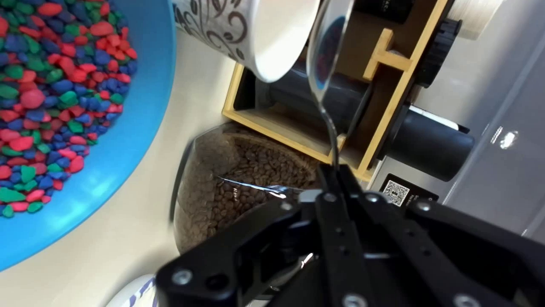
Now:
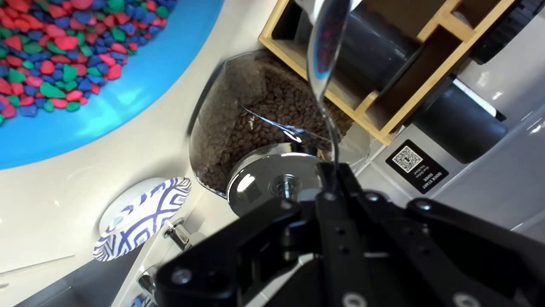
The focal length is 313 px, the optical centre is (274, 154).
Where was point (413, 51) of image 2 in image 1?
[364, 90]
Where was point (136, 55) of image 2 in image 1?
[97, 144]
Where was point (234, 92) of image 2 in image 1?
[207, 165]
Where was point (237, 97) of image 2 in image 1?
[211, 169]
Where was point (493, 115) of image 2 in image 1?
[456, 129]
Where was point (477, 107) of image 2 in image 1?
[439, 125]
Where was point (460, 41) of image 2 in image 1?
[401, 71]
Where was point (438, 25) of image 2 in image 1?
[378, 63]
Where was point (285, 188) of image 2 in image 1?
hidden
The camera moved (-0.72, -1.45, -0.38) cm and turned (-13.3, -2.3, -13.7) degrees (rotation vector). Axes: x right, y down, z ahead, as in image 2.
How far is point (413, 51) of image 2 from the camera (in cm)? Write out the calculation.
Same point in image 1: (364, 90)
Lens distortion: small
Corrected for the turn = (364, 90) rotated by (13.3, 2.3, 13.7) degrees = (408, 36)
Shift in y = 36 − 51 = -15 px
Pixels from centre = 36 − 154 = -118 px
Depth = (focal length × move down − pixels from centre × move ahead) / shift = (313 × (-1.45) − (-118) × (-0.38)) / (-15) = (-453.85 − 44.84) / (-15) = -498.69 / (-15) = 33.2 cm
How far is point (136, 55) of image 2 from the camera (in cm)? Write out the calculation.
Same point in image 1: (97, 144)
Lens distortion: small
Corrected for the turn = (97, 144) rotated by (13.3, 2.3, 13.7) degrees = (121, 29)
Shift in y = 29 − 55 = -26 px
Pixels from centre = 29 − 154 = -125 px
Depth = (focal length × move down − pixels from centre × move ahead) / shift = (313 × (-1.45) − (-125) × (-0.38)) / (-26) = (-453.85 − 47.5) / (-26) = -501.35 / (-26) = 19.3 cm
